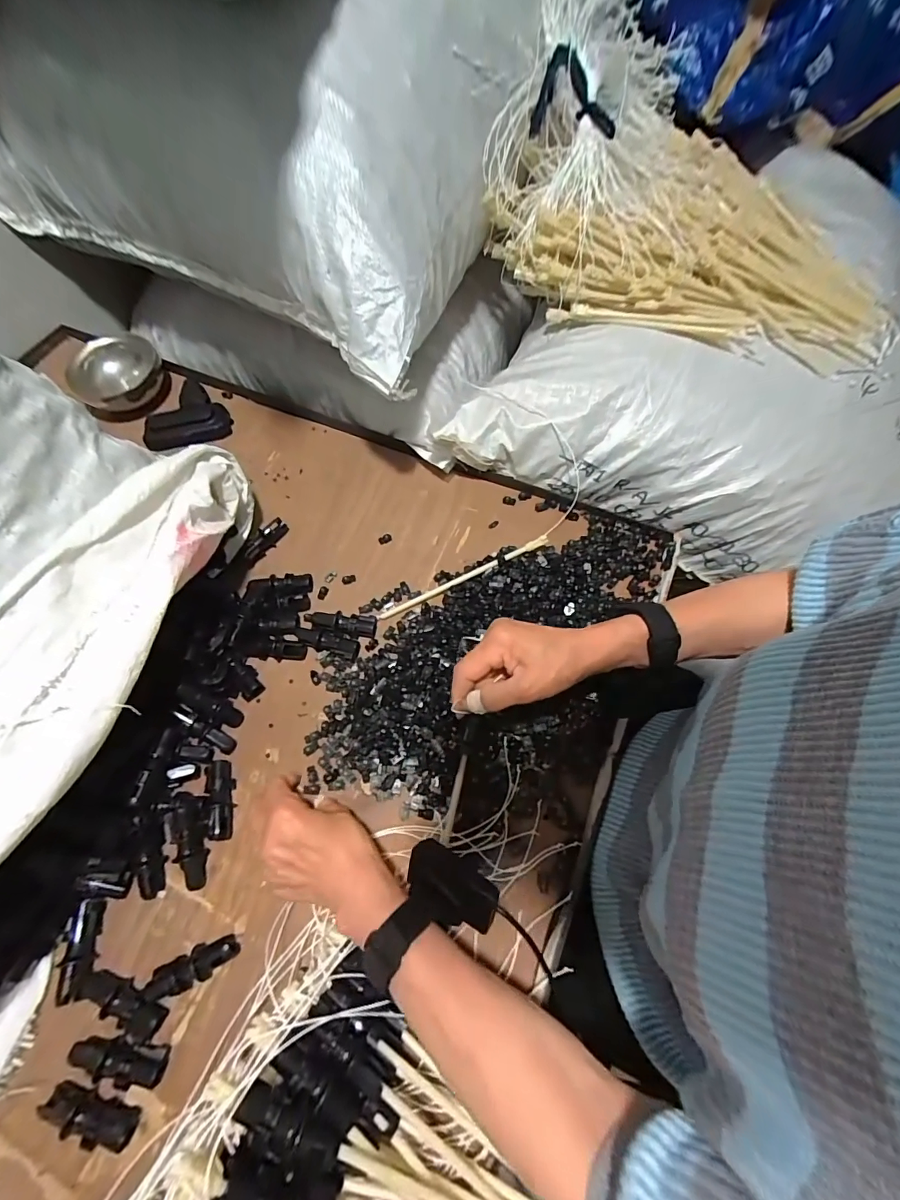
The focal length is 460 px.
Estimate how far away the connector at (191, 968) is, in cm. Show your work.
Endpoints: (143, 995), (239, 941)
Physical size ~ 8.7 cm
Size in pixels = sqrt((239 - 143)**2 + (995 - 941)**2) = 110 px
Depth = focal length * physical size / size in pixels = 460 * 8.7 / 110 = 36.4 cm
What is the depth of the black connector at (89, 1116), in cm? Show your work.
Endpoints: (41, 1105), (130, 1142)
Physical size ~ 6.8 cm
Size in pixels = sqrt((130 - 41)**2 + (1142 - 1105)**2) = 96 px
Depth = focal length * physical size / size in pixels = 460 * 6.8 / 96 = 32.6 cm
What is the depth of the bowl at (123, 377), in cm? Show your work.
Endpoints: (65, 376), (167, 376)
Physical size ~ 13.8 cm
Size in pixels = 167 - 65 = 102 px
Depth = focal length * physical size / size in pixels = 460 * 13.8 / 102 = 62.2 cm
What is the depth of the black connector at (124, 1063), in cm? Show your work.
Endpoints: (68, 1052), (165, 1071)
Physical size ~ 7.2 cm
Size in pixels = sqrt((165 - 68)**2 + (1071 - 1052)**2) = 99 px
Depth = focal length * physical size / size in pixels = 460 * 7.2 / 99 = 33.5 cm
